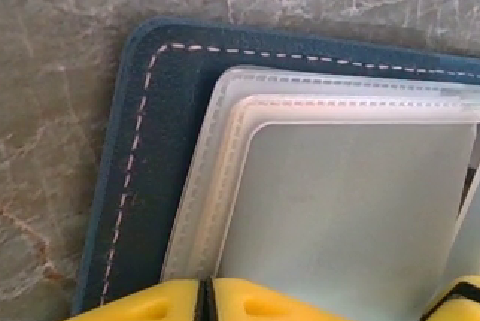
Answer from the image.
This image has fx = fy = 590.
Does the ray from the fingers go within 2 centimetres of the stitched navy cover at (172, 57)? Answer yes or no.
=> No
